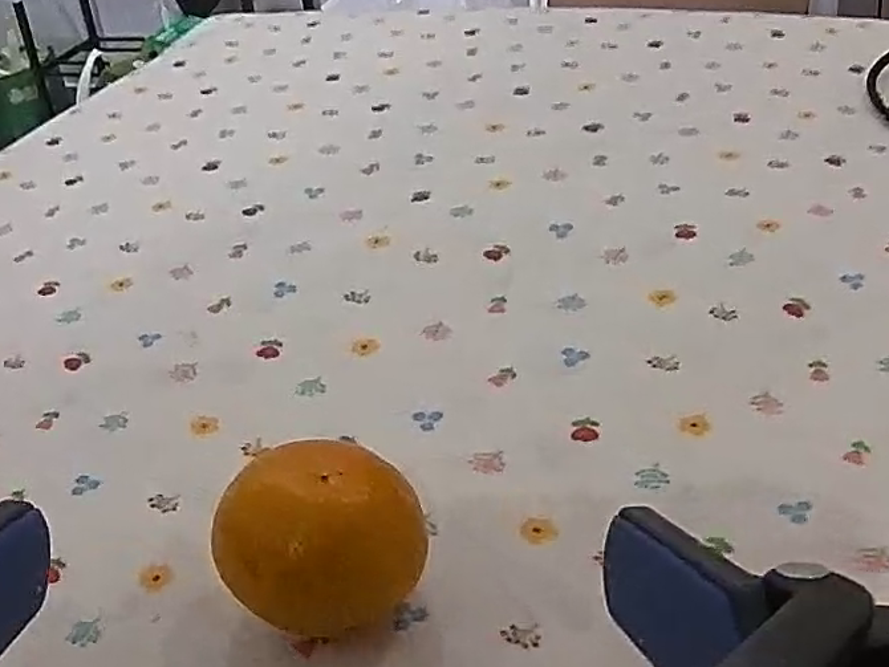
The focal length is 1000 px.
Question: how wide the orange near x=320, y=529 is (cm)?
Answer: Close to 4.0 centimeters.

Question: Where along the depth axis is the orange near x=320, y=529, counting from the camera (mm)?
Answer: That's 172 millimeters.

